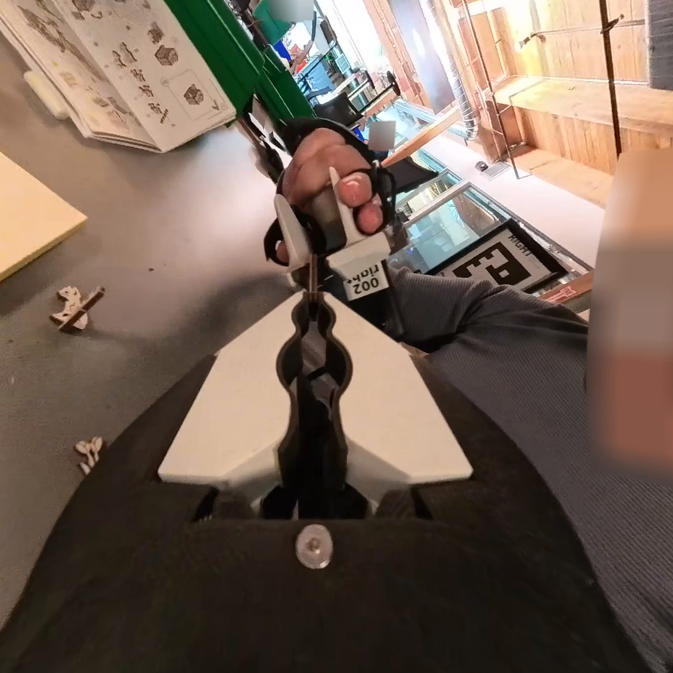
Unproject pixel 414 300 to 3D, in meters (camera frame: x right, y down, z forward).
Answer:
(0.108, -0.050, 0.452)

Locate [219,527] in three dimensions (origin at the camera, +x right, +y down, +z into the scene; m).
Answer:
(-0.019, 0.031, 0.052)

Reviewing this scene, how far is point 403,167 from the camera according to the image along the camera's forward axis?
47.79 inches

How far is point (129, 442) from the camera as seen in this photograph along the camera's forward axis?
0.068 m

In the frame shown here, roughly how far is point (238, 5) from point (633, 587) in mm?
4609

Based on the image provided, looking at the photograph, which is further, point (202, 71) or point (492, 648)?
point (202, 71)

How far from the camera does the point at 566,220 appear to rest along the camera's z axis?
13.034 feet

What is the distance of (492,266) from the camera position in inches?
37.48

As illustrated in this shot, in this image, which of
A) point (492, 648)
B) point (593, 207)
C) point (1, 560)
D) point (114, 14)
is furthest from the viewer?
point (593, 207)

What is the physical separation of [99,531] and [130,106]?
0.372 metres

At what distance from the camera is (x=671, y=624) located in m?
0.230

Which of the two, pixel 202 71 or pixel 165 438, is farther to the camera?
pixel 202 71

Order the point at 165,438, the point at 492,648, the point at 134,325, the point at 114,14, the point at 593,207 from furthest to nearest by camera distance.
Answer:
the point at 593,207 → the point at 114,14 → the point at 134,325 → the point at 165,438 → the point at 492,648

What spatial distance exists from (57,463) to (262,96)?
110.7 centimetres

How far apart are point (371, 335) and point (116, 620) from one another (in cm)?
8.5

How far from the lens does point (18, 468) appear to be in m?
0.110

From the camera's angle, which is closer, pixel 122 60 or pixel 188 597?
pixel 188 597

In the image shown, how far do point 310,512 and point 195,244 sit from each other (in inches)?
9.44

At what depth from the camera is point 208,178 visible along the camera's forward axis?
0.364 m

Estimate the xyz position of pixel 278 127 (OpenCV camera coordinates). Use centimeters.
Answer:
(-17.4, -62.0, 92.7)

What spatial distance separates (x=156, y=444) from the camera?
6.8 cm

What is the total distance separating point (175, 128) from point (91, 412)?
0.290m

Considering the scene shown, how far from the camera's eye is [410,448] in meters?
0.071
